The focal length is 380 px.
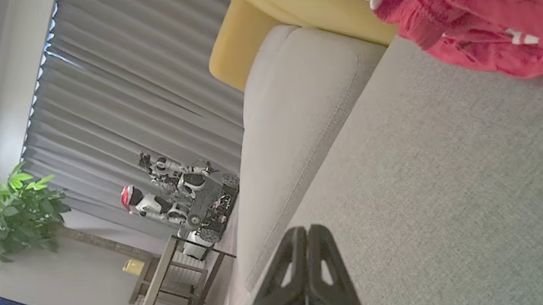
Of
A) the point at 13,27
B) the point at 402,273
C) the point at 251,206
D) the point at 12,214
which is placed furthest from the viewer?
the point at 13,27

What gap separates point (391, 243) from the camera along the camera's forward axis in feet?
0.784

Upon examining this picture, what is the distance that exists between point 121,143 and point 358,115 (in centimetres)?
405.5

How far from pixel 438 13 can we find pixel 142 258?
3681 millimetres

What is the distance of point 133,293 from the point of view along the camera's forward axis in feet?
10.269

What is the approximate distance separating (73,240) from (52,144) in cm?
105.5

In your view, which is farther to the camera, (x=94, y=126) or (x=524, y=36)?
(x=94, y=126)

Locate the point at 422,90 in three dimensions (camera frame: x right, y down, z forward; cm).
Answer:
(11.7, -4.8, 29.1)

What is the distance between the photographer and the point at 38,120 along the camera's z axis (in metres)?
4.030

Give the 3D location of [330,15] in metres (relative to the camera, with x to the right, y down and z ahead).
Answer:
(0.112, -0.252, 0.731)

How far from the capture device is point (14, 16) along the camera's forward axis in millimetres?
3721

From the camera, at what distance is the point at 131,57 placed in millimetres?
3891

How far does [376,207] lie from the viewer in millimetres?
277

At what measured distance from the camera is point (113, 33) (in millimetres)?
3831

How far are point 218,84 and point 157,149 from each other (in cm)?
95.6

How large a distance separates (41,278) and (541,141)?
381.8 centimetres

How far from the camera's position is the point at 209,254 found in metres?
3.831

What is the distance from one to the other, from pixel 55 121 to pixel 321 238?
4516mm

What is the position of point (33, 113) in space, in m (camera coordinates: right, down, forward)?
(-2.367, -0.372, 4.006)

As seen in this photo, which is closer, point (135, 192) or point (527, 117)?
point (527, 117)

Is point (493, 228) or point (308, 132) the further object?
point (308, 132)

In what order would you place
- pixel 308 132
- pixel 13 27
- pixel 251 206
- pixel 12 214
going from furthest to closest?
pixel 13 27
pixel 12 214
pixel 251 206
pixel 308 132

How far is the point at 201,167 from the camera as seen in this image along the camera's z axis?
378.9 centimetres
